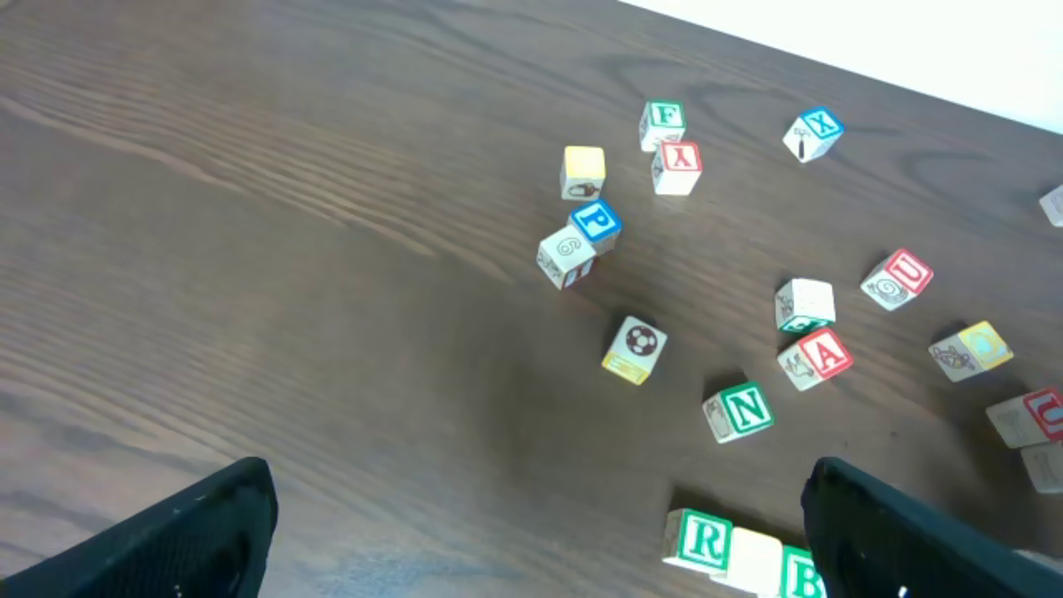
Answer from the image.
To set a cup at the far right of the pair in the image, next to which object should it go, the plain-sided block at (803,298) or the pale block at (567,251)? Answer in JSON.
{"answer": "the plain-sided block"}
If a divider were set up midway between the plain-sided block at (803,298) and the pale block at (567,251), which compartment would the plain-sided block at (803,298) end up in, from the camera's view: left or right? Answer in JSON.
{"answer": "right"}
